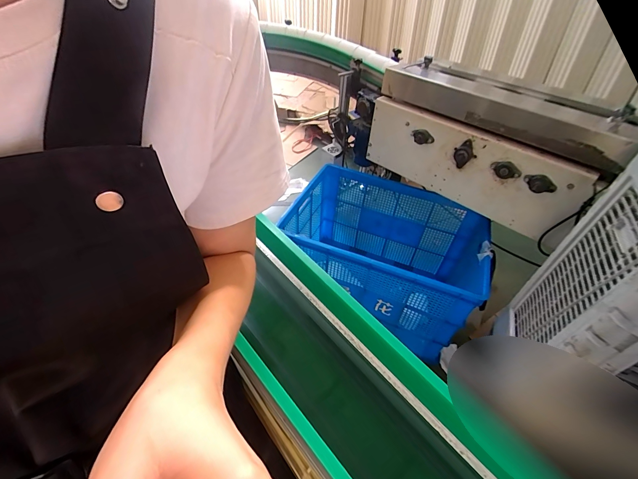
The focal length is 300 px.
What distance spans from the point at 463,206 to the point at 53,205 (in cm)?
125.8

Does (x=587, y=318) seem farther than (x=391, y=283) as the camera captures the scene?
No

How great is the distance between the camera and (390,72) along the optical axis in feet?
3.652

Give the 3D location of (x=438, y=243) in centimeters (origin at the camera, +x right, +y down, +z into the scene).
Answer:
(57.2, 1.9, 145.3)

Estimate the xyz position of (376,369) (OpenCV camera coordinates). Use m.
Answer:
(0.077, 0.173, 0.403)

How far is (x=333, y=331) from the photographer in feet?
1.437

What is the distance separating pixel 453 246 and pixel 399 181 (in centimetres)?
39.6

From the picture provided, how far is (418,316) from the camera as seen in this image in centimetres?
114.8

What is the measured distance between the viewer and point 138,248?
0.177m

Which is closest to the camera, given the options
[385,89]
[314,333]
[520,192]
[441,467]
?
[441,467]

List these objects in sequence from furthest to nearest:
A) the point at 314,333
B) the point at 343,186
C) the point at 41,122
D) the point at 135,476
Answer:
the point at 343,186
the point at 314,333
the point at 41,122
the point at 135,476

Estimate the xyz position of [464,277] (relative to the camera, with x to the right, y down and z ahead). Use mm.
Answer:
(639, 167, 1326)

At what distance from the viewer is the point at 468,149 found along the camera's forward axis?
1.018 meters

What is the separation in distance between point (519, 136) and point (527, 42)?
122.3 centimetres

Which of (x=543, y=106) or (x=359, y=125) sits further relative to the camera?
(x=359, y=125)

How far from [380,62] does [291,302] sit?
46.98 inches

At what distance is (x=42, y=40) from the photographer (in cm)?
13.2

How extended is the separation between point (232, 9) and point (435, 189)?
3.755ft

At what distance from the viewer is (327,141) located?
2192 millimetres

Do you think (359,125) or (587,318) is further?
(359,125)

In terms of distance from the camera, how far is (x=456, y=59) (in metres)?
2.076

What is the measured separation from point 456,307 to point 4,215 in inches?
44.05

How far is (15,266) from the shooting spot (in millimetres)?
140
